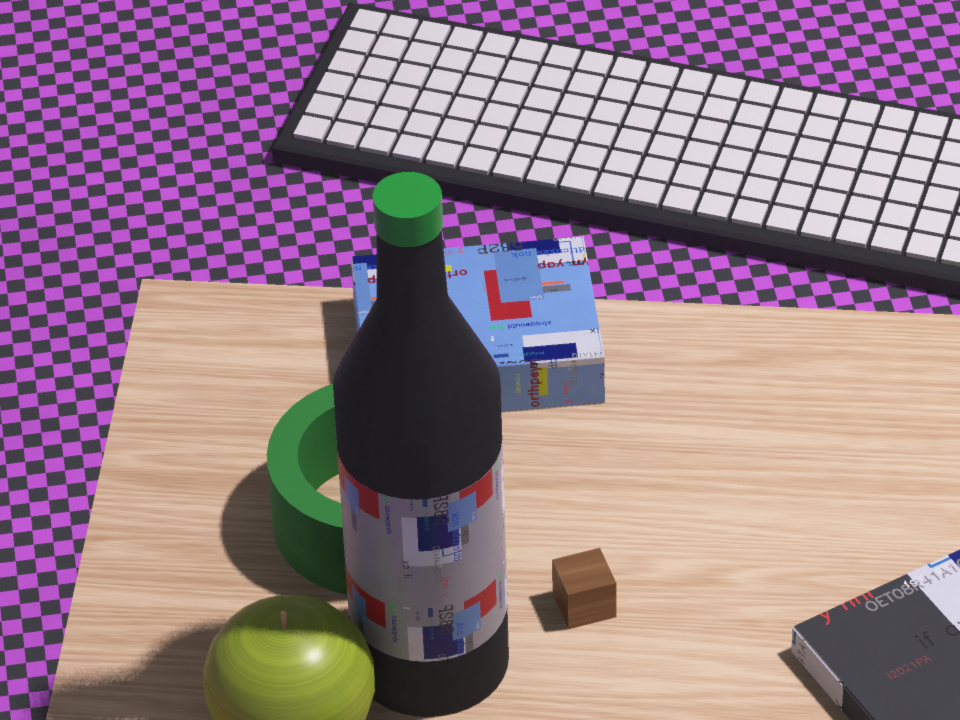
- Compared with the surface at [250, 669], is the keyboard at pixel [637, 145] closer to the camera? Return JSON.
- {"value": false}
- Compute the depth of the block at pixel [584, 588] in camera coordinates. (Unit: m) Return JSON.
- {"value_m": 2.00}
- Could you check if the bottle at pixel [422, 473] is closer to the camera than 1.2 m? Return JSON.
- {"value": false}
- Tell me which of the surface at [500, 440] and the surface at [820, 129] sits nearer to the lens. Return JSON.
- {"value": "surface at [500, 440]"}
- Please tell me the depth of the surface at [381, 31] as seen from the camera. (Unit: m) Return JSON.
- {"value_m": 2.32}
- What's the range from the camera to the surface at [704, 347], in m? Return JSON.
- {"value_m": 2.15}
